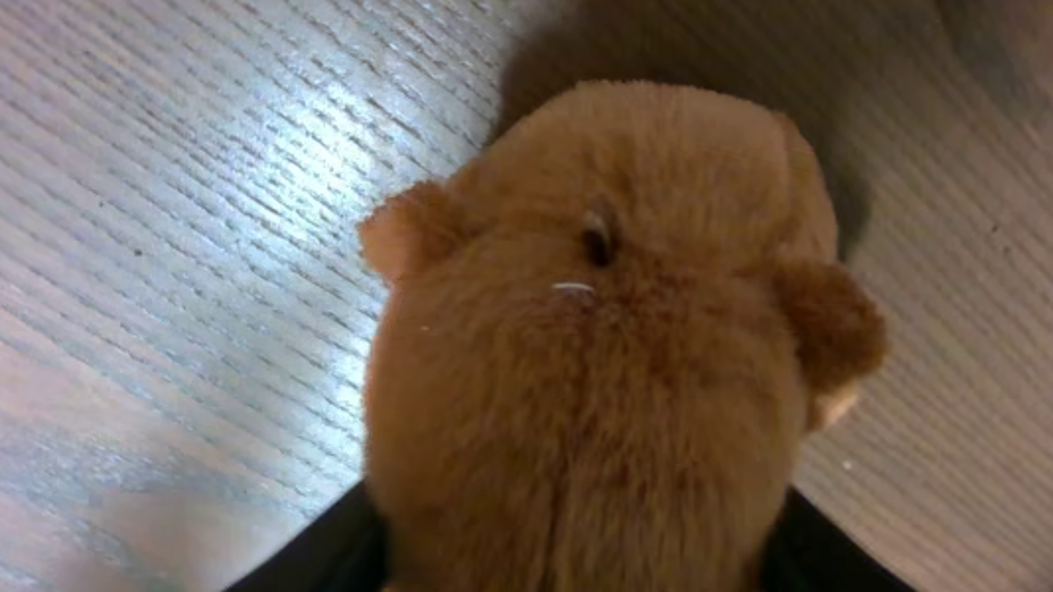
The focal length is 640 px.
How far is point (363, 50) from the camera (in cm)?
12.1
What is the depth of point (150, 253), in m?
0.138
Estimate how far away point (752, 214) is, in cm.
8.1
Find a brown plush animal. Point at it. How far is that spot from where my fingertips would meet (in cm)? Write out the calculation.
Where the fingertips would meet: pixel (560, 476), depth ≈ 9.5 cm
Brown plush animal: pixel (630, 334), depth ≈ 7.0 cm
Ahead = object depth - fingertip depth = 7.0 - 9.5 = -2.5 cm
Right of the fingertips ≈ 0.8 cm
Down from the fingertips ≈ -2.4 cm
Total distance = √(ahead² + right² + down²) = √((-2.5)² + 0.8² + (-2.4)²) = 3.6 cm
